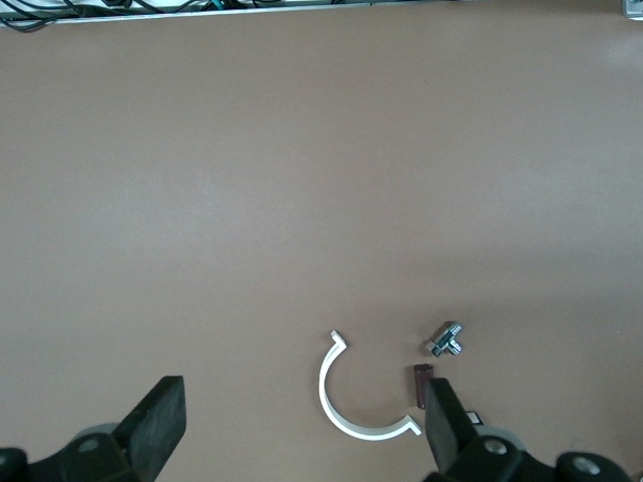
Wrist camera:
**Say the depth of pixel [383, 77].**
~24.3 in

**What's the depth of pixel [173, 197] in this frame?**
~24.8 in

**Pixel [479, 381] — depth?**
~24.5 in

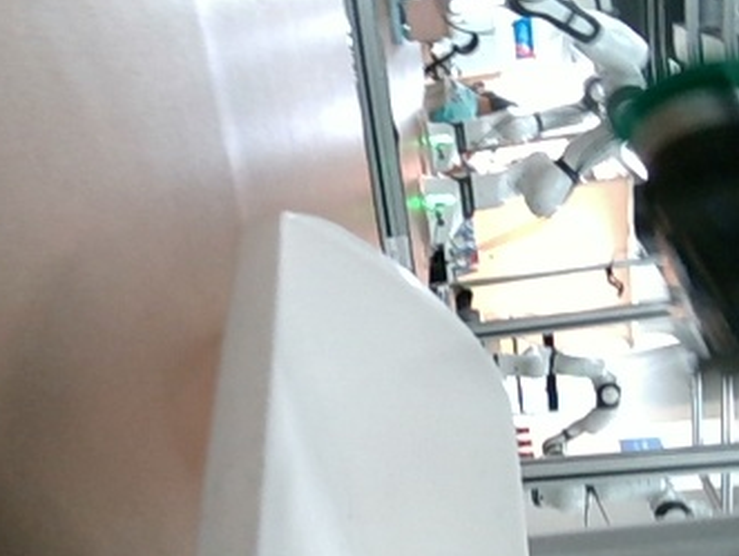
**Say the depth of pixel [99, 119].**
~13.1 in

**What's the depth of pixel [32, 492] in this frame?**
~9.4 in

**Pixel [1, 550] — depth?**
~8.5 in

